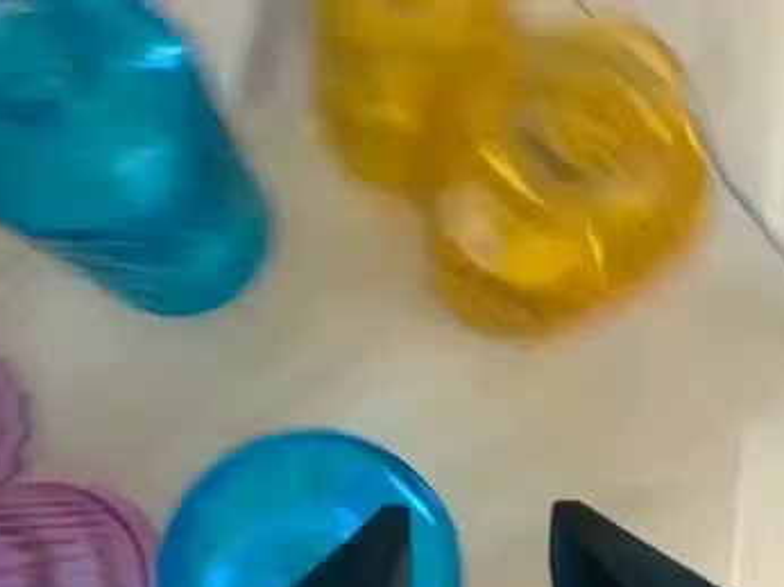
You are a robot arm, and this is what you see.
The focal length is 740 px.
Question: Looking at the photo, should the gripper move up or down to decrease its distance from the blue vase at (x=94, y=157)? Format: JSON
Answer: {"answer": "up"}

Question: If the robot moves its gripper to the left, does the gripper head away from the blue vase? Format: JSON
Answer: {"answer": false}

